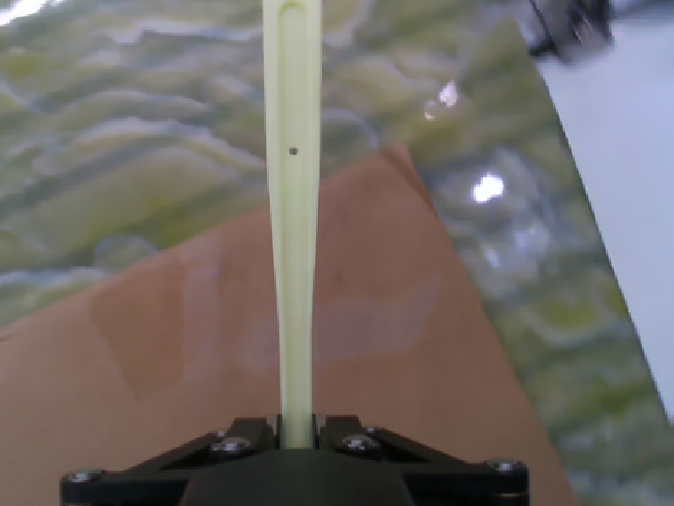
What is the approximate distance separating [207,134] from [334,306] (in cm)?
11.3

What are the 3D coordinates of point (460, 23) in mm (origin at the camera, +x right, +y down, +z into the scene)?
(66, -123, 351)

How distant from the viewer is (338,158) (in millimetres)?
345

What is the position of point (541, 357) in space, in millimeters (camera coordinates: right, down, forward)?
(111, 56, 359)

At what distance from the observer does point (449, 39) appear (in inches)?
13.82

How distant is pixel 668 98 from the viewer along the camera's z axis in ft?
1.19

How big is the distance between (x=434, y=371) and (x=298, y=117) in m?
0.22

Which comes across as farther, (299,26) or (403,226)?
(403,226)

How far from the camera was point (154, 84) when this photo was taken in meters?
0.34

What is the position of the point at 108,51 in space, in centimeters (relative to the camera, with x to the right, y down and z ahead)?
(-11.9, -10.5, 33.5)

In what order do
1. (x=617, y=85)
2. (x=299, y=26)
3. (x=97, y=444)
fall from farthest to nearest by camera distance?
(x=617, y=85), (x=97, y=444), (x=299, y=26)

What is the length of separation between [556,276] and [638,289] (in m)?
0.05

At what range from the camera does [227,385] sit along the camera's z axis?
33.6 centimetres

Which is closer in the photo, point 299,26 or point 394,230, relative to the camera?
point 299,26

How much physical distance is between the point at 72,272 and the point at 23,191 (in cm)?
4.9

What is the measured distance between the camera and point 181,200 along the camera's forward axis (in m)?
0.34

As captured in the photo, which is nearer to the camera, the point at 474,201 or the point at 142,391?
the point at 142,391

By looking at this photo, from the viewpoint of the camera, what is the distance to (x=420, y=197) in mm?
344

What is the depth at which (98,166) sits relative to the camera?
33.5 cm

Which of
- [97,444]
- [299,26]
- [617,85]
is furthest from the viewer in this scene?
[617,85]

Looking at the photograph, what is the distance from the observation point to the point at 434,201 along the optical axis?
1.154ft

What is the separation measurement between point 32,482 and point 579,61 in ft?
1.19
